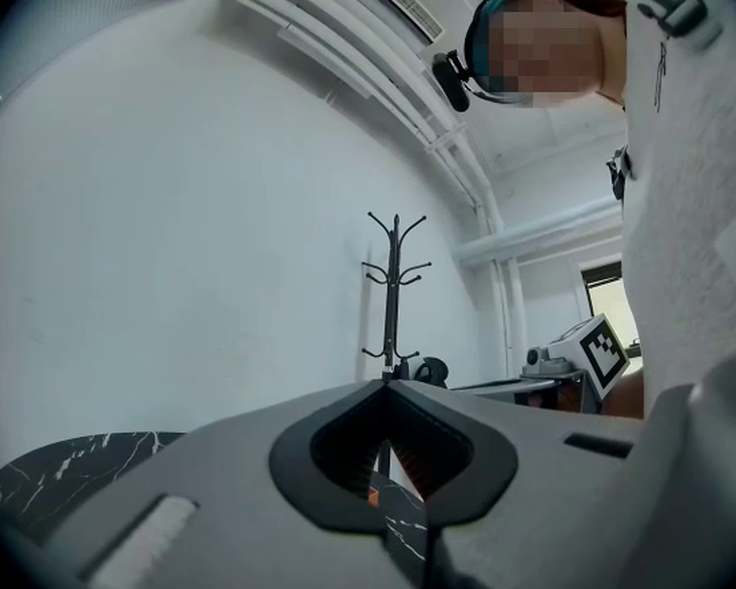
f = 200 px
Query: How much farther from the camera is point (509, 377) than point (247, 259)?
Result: 0.75 meters farther.
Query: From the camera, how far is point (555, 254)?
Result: I'd estimate 1.50 meters.
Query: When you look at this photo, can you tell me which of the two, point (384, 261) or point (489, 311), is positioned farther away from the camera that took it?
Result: point (489, 311)
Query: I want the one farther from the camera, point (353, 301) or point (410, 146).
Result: Point (410, 146) is more distant.
